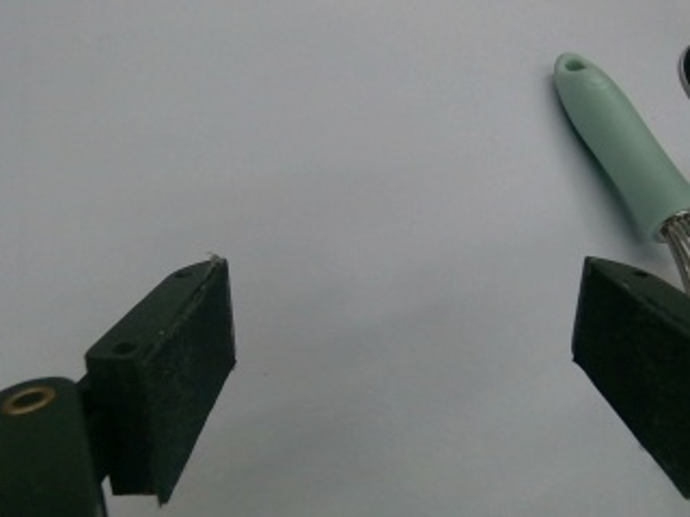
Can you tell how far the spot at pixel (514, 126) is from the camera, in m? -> 0.23
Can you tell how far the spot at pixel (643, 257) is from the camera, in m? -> 0.19
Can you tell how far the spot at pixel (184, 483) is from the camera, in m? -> 0.13
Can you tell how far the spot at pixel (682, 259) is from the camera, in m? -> 0.17
